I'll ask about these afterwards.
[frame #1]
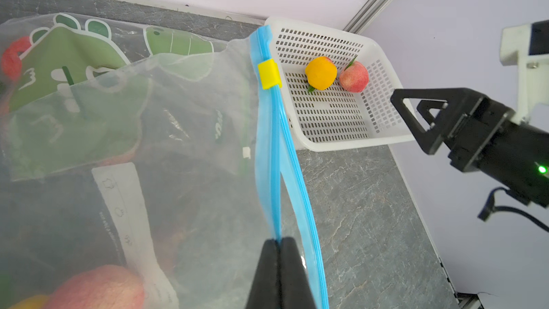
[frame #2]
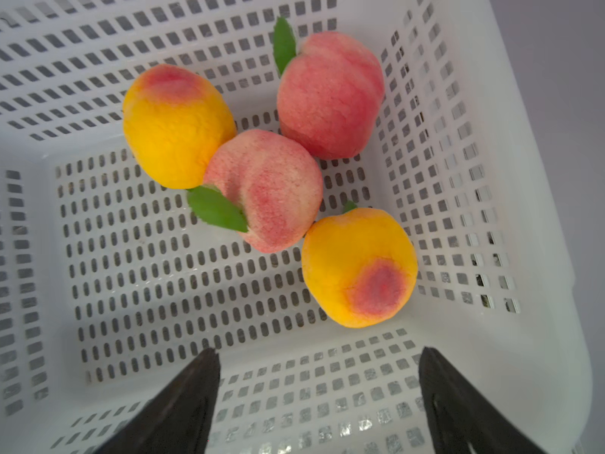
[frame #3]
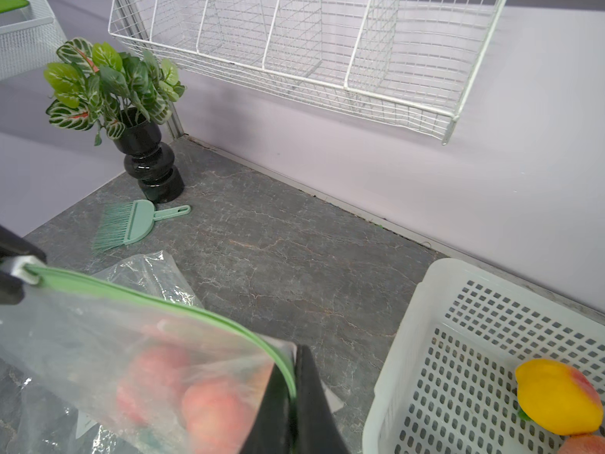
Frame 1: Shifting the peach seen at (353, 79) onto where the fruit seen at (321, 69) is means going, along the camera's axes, 9 centimetres left, 1 centimetre up and 5 centimetres back.
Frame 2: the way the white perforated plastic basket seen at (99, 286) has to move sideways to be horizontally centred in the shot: right.
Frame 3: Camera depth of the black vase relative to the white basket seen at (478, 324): farther.
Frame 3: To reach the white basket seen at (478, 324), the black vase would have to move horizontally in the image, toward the right.
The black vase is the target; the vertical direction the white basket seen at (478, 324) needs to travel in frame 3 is up.
